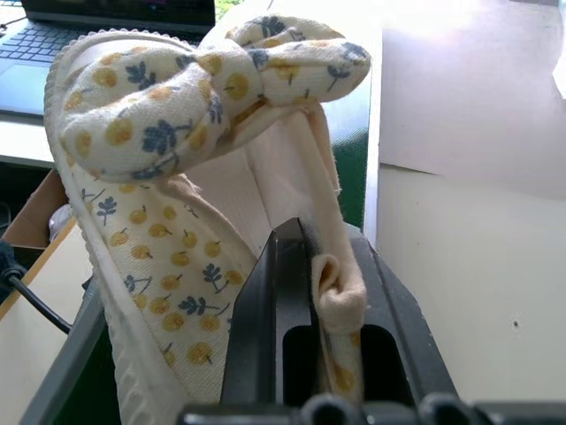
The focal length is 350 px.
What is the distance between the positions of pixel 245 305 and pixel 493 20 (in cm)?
51.8

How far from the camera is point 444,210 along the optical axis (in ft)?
0.757

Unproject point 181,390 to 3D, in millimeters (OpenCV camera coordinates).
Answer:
(-26, 45, 88)

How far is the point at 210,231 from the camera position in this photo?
11.6 cm

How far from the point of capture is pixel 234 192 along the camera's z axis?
0.420 ft

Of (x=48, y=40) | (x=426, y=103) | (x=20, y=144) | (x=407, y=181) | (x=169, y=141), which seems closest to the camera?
(x=169, y=141)

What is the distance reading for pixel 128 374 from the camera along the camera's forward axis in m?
0.093

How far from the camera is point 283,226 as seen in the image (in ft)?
0.310

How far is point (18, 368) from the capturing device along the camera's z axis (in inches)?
6.82

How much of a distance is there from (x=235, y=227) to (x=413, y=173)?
6.90 inches

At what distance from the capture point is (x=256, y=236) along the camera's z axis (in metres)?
0.120

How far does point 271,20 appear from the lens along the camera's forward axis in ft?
0.267

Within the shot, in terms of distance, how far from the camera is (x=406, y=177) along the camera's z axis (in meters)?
0.250

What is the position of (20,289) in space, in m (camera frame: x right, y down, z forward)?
(-0.144, 0.041, 0.189)

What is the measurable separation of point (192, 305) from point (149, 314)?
1.2 centimetres

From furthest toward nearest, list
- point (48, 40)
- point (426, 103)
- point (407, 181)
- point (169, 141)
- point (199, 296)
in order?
point (48, 40) > point (426, 103) > point (407, 181) > point (199, 296) > point (169, 141)

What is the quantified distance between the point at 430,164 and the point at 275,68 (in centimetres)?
22.0

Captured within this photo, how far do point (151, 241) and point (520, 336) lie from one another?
18.5cm

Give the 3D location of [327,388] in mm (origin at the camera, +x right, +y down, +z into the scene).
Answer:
(8, 30, 60)

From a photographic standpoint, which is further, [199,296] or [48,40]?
[48,40]

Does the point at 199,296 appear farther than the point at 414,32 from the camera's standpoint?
No

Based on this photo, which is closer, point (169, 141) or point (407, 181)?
point (169, 141)

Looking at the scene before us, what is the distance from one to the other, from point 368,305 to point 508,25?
505mm
